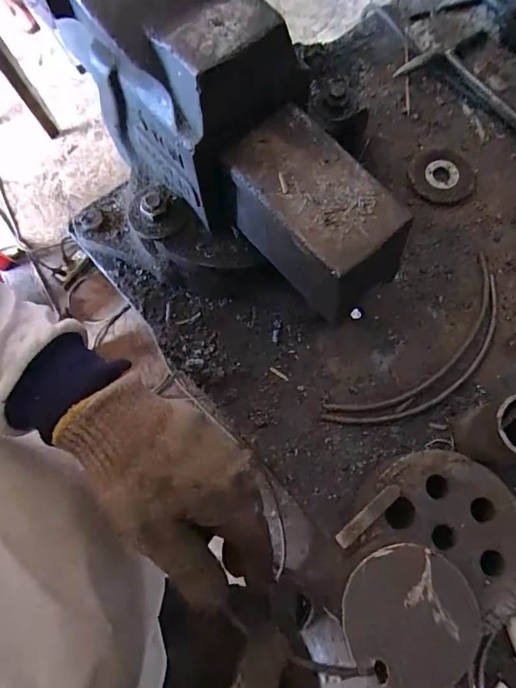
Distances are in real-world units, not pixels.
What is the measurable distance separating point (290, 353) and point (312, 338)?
0.023m

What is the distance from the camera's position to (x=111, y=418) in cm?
26.5

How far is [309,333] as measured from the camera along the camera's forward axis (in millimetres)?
372

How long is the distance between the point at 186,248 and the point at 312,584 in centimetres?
102.8

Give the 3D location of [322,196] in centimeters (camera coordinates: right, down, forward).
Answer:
(3.8, -8.7, 25.7)

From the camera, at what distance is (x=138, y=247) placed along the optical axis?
1.227 feet

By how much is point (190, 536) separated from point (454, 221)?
1.107ft

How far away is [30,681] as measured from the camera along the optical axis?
21.6 centimetres

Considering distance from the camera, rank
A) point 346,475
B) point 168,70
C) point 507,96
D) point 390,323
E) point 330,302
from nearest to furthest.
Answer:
point 168,70 < point 330,302 < point 346,475 < point 390,323 < point 507,96

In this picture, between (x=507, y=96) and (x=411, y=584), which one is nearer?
(x=411, y=584)

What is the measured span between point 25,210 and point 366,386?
1.488 m

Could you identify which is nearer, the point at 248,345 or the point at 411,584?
the point at 411,584

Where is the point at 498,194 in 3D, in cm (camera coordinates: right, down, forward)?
(22.3, -13.9, 39.7)

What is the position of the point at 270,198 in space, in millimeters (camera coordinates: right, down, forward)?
(7, -86, 258)

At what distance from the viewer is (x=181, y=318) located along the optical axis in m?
0.374

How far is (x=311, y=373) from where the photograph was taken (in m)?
0.364

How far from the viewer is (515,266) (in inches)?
14.97

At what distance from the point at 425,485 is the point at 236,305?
200mm

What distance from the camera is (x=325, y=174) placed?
260 millimetres

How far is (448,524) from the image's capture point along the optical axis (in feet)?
0.947

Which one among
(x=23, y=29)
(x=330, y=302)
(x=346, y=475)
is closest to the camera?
(x=330, y=302)

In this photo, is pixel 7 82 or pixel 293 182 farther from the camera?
pixel 7 82

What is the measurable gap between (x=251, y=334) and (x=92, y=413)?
0.153 meters
